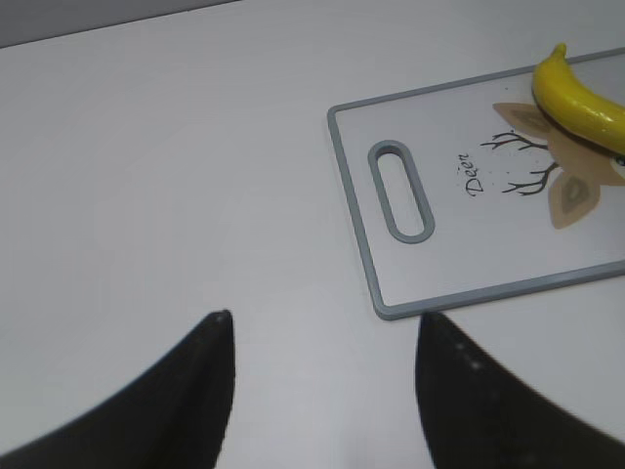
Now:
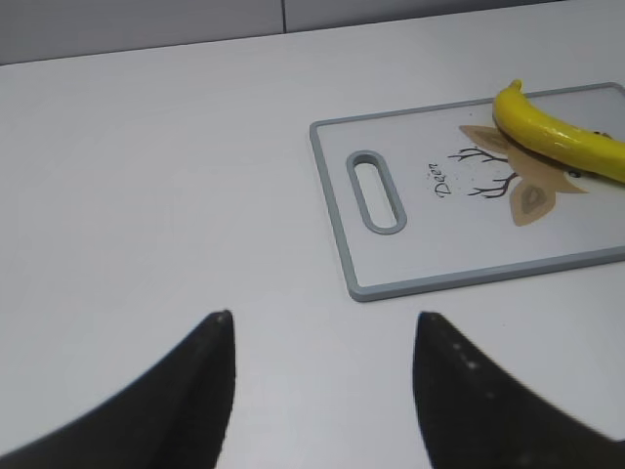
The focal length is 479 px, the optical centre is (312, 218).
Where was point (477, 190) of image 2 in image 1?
[512, 185]
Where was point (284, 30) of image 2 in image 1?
out of view
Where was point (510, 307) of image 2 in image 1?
[545, 324]
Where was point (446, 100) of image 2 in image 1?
[479, 69]
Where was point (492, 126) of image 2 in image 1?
[531, 103]
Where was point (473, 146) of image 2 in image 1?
[509, 129]
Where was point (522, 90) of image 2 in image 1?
[567, 56]
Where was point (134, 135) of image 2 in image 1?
[143, 129]
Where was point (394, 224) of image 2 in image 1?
[421, 230]
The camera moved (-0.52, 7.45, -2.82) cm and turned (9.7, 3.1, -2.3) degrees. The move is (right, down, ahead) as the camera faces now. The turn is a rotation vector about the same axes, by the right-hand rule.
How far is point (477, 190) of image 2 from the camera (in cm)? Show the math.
Same point in image 1: (512, 185)
Lens distortion: small
Without the rotation = (512, 185) rotated by (-9.7, -3.1, 2.3) degrees = (482, 274)
Disparity in y = 274 - 190 = 84 px
Pixels from centre = 274 - 218 = 56 px
Depth = (focal length * move down - pixels from centre * move ahead) / disparity = (479 * 7.45 - 56 * (-2.82)) / 84 = (3568.55 - (-157.92)) / 84 = 3726.47 / 84 = 44.4 cm
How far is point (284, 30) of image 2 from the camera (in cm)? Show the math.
Same point in image 1: out of view, so can't triangulate
Depth ≈ 65.4 cm
